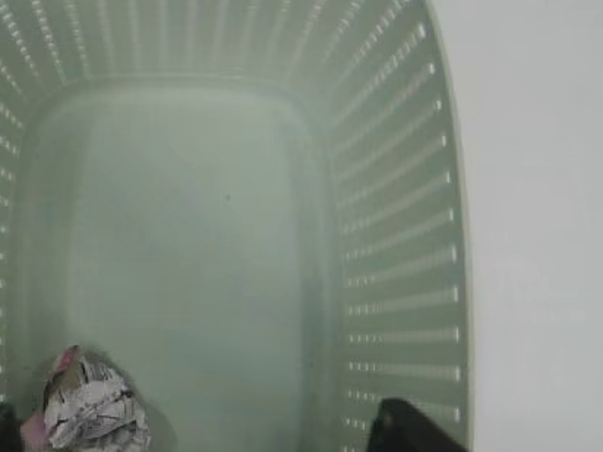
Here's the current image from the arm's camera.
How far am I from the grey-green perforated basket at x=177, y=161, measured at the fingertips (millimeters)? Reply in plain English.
About 182 millimetres.
